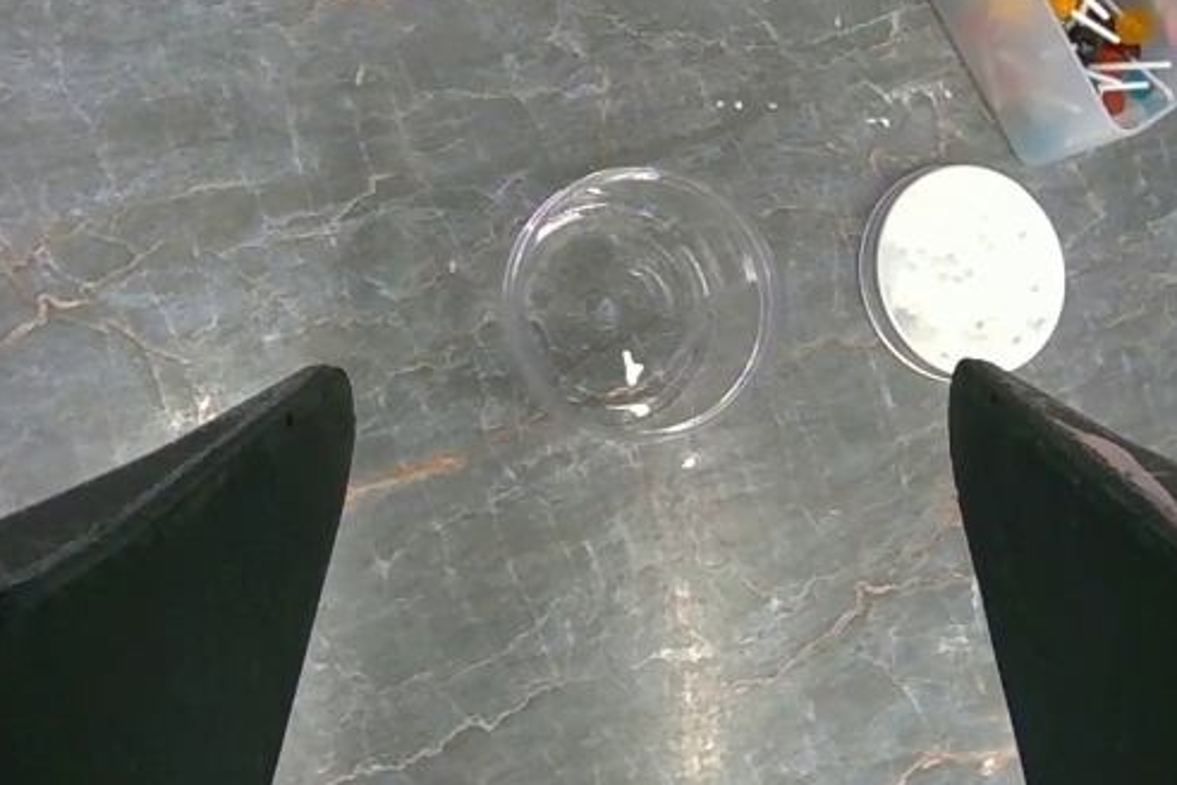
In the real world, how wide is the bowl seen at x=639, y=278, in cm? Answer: 9.8 cm
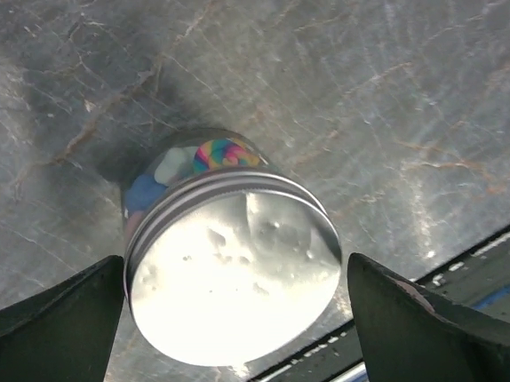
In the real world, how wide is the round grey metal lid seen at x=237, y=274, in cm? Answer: 8.1 cm
